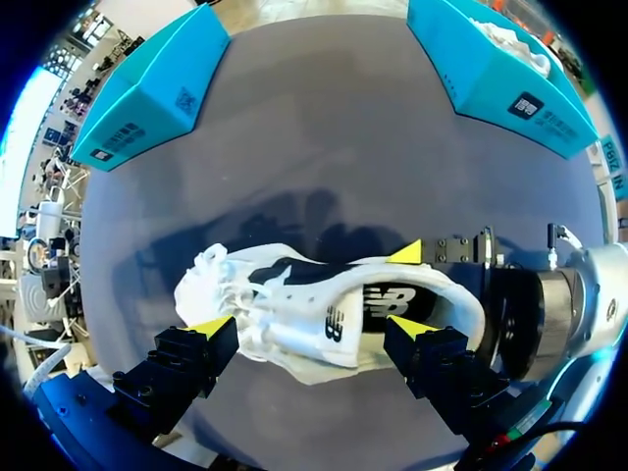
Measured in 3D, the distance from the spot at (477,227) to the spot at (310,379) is 9 in.
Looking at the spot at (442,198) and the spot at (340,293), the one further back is the spot at (442,198).
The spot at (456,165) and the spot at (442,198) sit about 2 in from each other.
